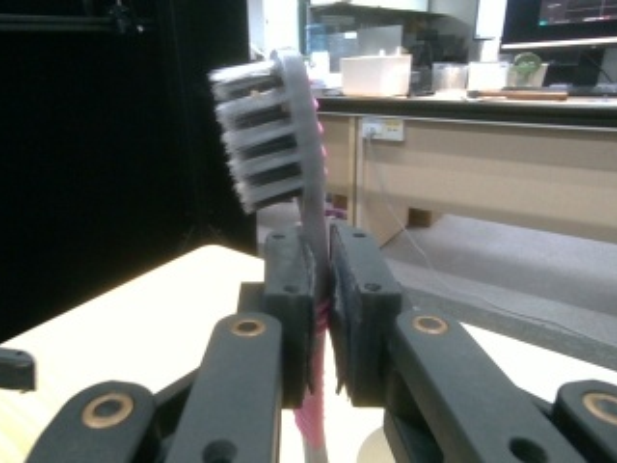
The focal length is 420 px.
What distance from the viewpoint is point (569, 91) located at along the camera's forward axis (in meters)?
1.59

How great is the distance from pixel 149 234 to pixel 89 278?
264 millimetres

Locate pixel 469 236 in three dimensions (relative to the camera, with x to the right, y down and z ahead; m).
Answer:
(0.842, 0.026, 2.272)

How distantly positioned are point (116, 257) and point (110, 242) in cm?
6.3

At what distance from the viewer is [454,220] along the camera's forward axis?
2471mm

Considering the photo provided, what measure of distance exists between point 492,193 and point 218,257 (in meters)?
1.22

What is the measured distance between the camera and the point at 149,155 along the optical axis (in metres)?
1.46

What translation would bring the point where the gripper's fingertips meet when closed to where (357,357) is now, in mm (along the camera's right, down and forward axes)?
(9, 18, -32)

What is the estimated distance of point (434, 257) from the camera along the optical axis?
6.780 ft

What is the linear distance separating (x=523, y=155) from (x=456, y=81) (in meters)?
0.52

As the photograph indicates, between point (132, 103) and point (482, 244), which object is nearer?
point (132, 103)

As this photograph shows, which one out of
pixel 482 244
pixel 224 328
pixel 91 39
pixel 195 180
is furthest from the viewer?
pixel 482 244

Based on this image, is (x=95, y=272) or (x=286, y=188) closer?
(x=286, y=188)

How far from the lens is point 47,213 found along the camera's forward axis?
120.7cm

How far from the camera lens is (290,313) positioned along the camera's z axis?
0.256 feet

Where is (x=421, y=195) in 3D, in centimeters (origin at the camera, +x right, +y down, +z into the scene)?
(44.6, -14.2, 170.9)

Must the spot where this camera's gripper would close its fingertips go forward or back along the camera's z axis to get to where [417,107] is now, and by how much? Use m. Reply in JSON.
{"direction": "forward", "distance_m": 0.988}

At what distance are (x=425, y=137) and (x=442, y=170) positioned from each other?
14.1 cm

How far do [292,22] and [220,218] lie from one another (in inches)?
155.34

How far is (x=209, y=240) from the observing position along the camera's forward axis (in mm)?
1631

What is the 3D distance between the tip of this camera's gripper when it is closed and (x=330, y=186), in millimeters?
1792

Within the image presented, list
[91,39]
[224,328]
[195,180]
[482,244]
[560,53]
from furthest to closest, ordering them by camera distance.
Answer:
1. [482,244]
2. [560,53]
3. [195,180]
4. [91,39]
5. [224,328]

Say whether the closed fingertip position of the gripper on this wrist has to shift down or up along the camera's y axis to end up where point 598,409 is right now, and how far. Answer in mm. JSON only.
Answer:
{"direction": "down", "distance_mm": 17}

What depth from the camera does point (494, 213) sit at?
157.9 cm

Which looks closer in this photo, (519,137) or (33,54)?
(33,54)

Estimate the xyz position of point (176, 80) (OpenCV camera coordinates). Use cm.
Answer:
(-45.1, -51.7, 139.8)

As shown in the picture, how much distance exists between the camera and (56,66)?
3.772 feet
